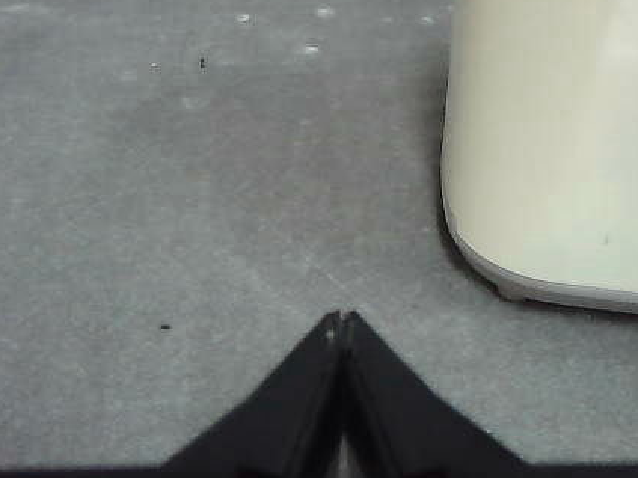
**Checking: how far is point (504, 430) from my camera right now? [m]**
0.232

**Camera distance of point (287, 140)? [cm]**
38.1

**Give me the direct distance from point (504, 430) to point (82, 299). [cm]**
17.4

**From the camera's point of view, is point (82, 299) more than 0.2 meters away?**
yes

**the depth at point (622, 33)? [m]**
0.187

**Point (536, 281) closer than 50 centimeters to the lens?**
yes

